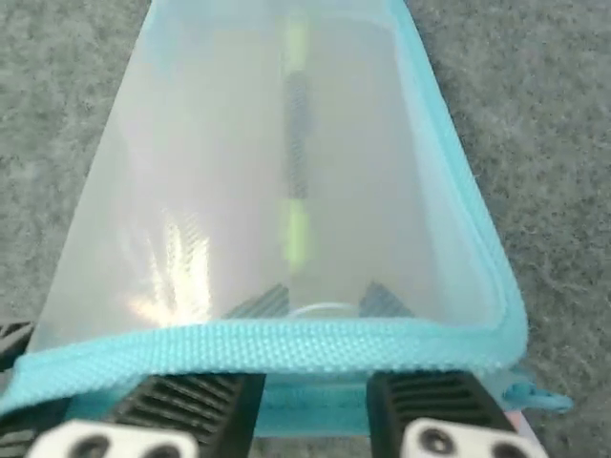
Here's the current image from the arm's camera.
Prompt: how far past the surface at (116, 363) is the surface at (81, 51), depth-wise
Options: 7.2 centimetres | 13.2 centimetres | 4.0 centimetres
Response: 13.2 centimetres

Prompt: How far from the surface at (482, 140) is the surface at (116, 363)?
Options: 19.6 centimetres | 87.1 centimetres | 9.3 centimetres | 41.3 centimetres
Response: 19.6 centimetres

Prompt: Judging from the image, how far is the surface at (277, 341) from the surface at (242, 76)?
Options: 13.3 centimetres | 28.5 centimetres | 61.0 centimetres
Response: 13.3 centimetres

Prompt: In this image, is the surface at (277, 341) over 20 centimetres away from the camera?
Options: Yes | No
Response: No

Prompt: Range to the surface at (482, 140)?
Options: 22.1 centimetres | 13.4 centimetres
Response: 22.1 centimetres

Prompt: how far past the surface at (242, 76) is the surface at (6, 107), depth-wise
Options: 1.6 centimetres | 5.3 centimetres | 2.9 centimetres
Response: 2.9 centimetres

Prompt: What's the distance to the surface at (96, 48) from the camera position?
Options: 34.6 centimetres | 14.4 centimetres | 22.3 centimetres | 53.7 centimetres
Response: 22.3 centimetres

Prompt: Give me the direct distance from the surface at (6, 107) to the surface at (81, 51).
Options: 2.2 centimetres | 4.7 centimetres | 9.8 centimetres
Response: 4.7 centimetres

